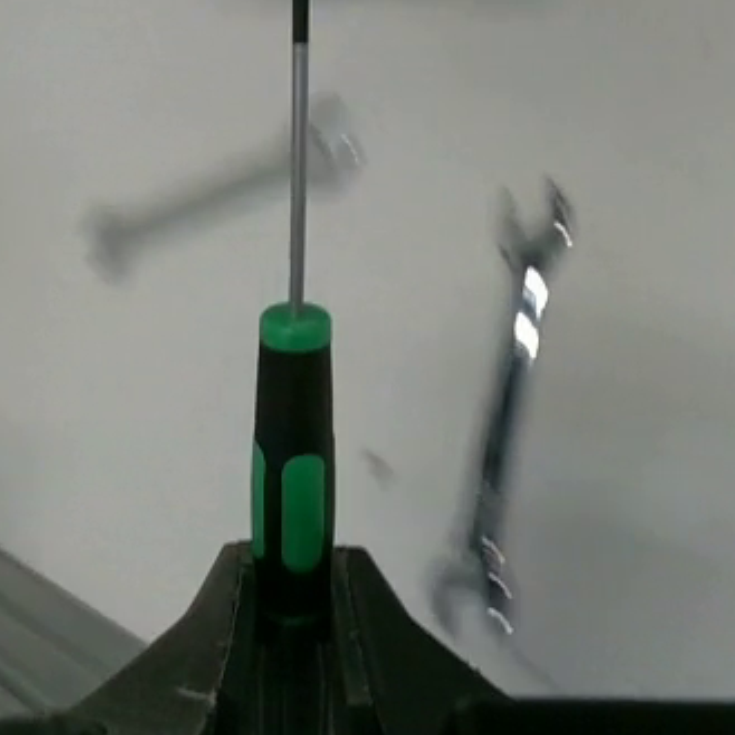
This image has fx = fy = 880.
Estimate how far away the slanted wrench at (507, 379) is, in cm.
29.1
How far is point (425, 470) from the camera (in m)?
0.308
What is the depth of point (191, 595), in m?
0.378
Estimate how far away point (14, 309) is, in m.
0.461
